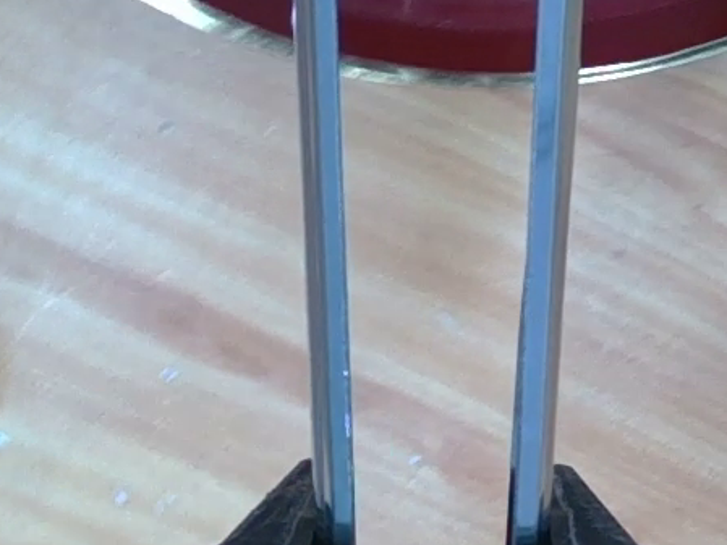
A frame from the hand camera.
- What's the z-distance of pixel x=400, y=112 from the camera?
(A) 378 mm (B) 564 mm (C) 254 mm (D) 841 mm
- C
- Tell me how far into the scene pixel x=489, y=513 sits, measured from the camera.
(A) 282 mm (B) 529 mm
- A
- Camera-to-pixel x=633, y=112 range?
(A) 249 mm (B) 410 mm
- A
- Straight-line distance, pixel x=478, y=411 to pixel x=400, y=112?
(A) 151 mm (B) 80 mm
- B
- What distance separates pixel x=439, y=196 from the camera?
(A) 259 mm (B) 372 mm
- A
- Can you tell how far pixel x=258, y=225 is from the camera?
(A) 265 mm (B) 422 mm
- A
